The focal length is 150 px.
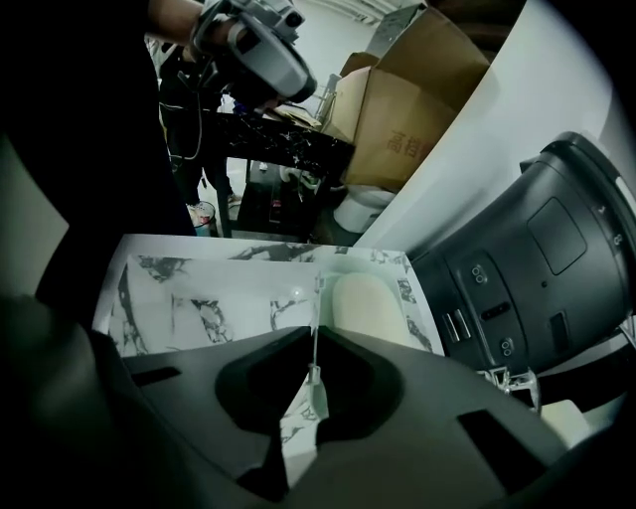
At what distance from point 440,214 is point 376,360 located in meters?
0.738

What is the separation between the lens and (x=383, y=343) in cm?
7.8

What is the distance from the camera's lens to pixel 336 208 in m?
1.118

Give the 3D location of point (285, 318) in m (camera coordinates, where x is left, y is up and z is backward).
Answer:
(0.067, -0.137, -0.292)

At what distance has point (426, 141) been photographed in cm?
46.4

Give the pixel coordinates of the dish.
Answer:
[367, 303]

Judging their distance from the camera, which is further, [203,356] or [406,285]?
[406,285]

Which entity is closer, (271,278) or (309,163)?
(271,278)

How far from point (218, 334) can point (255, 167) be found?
119.0 cm

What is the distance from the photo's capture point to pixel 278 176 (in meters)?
1.044

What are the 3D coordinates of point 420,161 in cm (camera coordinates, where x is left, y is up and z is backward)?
(-45.7, 40.4, -53.4)

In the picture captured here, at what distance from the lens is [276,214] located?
2.697 feet

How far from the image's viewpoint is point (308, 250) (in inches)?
7.67

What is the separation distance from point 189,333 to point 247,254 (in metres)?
0.216

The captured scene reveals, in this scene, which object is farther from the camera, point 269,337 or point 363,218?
point 363,218

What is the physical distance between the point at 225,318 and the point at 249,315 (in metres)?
0.048

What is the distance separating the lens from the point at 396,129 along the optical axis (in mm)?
436

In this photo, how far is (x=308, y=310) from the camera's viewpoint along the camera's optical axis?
1.048 feet
